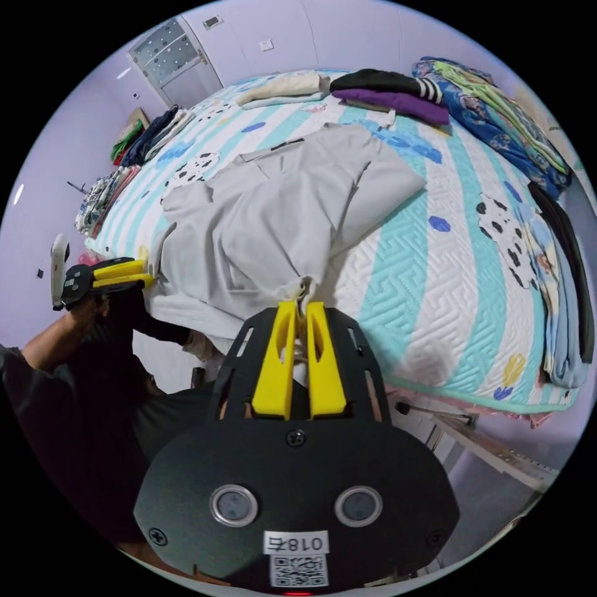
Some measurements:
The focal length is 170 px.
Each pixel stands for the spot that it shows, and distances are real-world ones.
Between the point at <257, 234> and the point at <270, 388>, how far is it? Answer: 15.1 centimeters
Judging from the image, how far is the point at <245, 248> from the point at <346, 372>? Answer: 15.4 centimeters
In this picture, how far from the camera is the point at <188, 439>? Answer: 4.0 centimeters
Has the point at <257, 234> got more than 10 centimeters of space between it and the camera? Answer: yes
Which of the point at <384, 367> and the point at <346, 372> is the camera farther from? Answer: the point at <384, 367>
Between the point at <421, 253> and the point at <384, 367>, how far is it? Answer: 15.0 centimeters
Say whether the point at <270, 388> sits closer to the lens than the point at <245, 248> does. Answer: yes
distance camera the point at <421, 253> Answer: 18.2 centimeters
